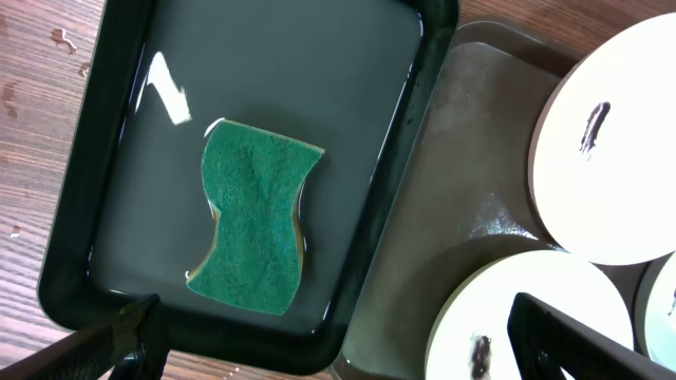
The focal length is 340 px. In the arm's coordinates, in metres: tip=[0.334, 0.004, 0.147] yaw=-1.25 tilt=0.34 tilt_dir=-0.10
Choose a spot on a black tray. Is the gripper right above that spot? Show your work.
Black tray: at (120, 254)
Spot straight below the gripper: (306, 206)
Offset right in the picture ≈ -0.127 m
Offset up in the picture ≈ -0.031 m
Picture right, in the arm's axes = (cos(yaw), sin(yaw)) = (cos(-1.25), sin(-1.25)) = (0.315, -0.949)
Picture up, in the arm's axes = (-sin(yaw), cos(yaw)) = (0.949, 0.315)
Move = offset right × picture right + offset up × picture up = -0.127 × (0.315, -0.949) + (-0.031) × (0.949, 0.315) = (-0.069, 0.111) m
Goal = tip + move = (0.334, 0.004) + (-0.069, 0.111) = (0.265, 0.115) m
Length of the move = √((-0.069)² + 0.111²) = 0.131 m
Lined up (within 0.02 m)? 0.131 ≥ 0.02, so no
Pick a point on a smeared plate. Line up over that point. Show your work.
Smeared plate: at (602, 162)
Spot straight below the gripper: (306, 206)
Offset right in the picture ≈ 0.232 m
Offset up in the picture ≈ 0.032 m
Picture right, in the arm's axes = (cos(yaw), sin(yaw)) = (cos(-1.25), sin(-1.25)) = (0.315, -0.949)
Picture up, in the arm's axes = (-sin(yaw), cos(yaw)) = (0.949, 0.315)
Move = offset right × picture right + offset up × picture up = 0.232 × (0.315, -0.949) + 0.032 × (0.949, 0.315) = (0.103, -0.210) m
Goal = tip + move = (0.334, 0.004) + (0.103, -0.210) = (0.437, -0.206) m
Length of the move = √(0.103² + (-0.210)²) = 0.234 m
Lined up to begin with (within 0.02 m)? 0.234 ≥ 0.02, so no
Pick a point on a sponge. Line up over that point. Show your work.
Sponge: at (259, 163)
Spot straight below the gripper: (306, 206)
Offset right in the picture ≈ -0.030 m
Offset up in the picture ≈ 0.033 m
Picture right, in the arm's axes = (cos(yaw), sin(yaw)) = (cos(-1.25), sin(-1.25)) = (0.315, -0.949)
Picture up, in the arm's axes = (-sin(yaw), cos(yaw)) = (0.949, 0.315)
Move = offset right × picture right + offset up × picture up = -0.030 × (0.315, -0.949) + 0.033 × (0.949, 0.315) = (0.022, 0.039) m
Goal = tip + move = (0.334, 0.004) + (0.022, 0.039) = (0.356, 0.043) m
Length of the move = √(0.022² + 0.039²) = 0.045 m
Lined up to begin with (within 0.02 m)? 0.045 ≥ 0.02, so no
